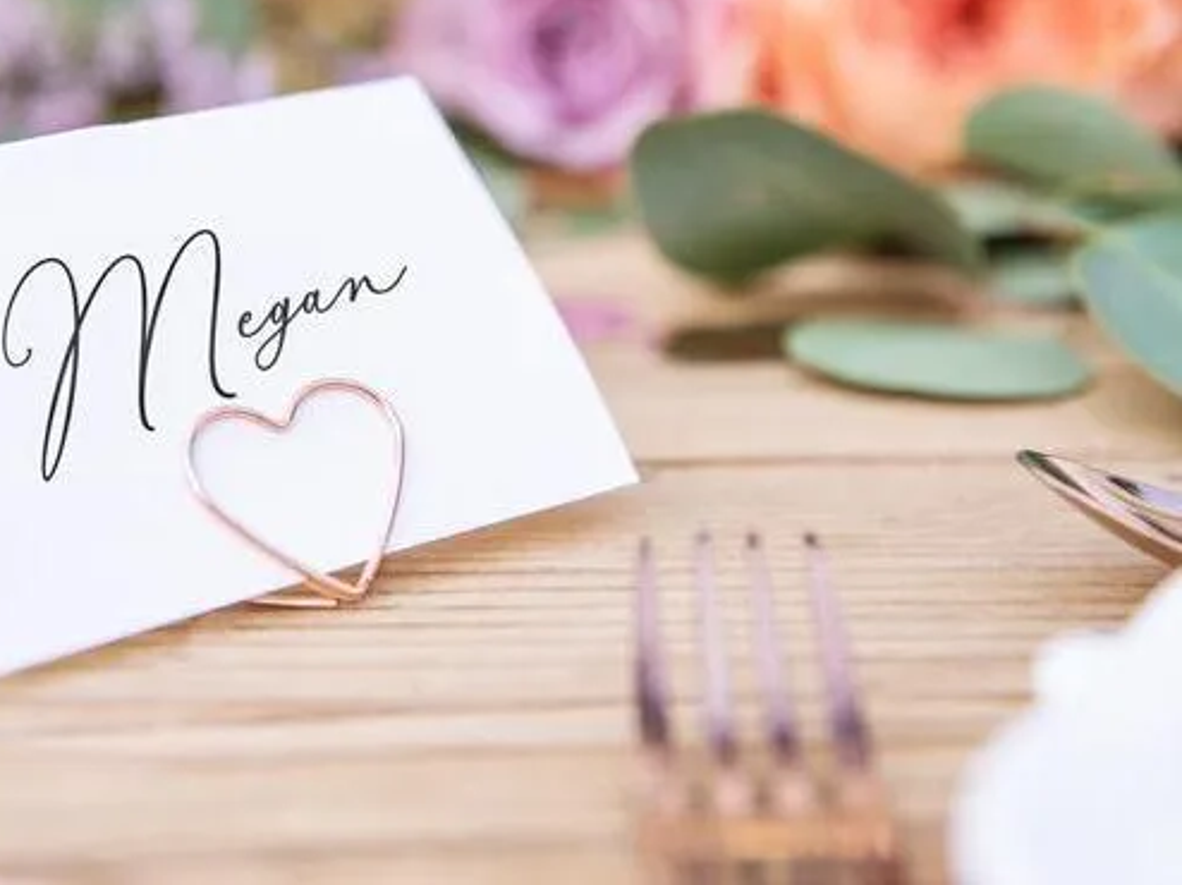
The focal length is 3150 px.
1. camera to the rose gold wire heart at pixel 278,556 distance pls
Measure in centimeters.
36.8
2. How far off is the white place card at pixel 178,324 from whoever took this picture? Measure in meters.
0.381
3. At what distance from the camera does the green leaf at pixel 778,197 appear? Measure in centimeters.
47.5
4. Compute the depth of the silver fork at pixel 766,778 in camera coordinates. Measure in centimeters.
32.6
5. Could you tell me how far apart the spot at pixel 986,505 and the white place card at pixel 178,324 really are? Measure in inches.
4.2
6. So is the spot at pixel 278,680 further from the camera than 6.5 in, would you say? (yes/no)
Yes.
